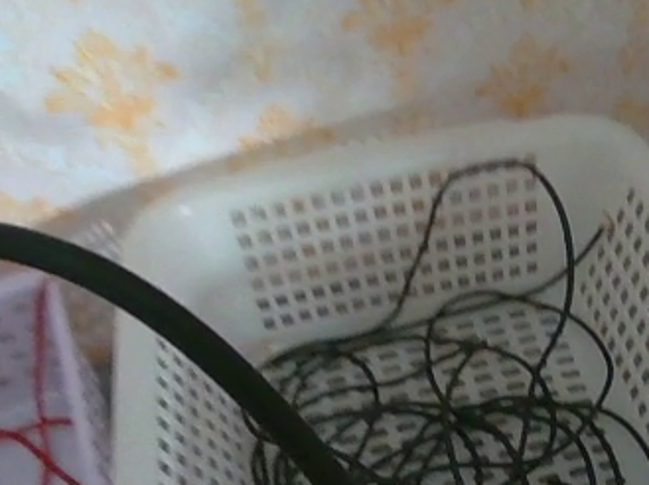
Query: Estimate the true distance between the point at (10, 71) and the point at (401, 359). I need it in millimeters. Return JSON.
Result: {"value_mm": 234}
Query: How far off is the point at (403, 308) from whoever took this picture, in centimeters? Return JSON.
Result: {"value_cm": 44.4}
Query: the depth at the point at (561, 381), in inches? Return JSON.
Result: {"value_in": 15.8}
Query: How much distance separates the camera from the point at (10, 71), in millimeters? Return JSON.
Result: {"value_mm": 358}
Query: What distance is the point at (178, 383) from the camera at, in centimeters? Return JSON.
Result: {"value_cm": 35.5}
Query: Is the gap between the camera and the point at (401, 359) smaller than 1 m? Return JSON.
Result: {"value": true}
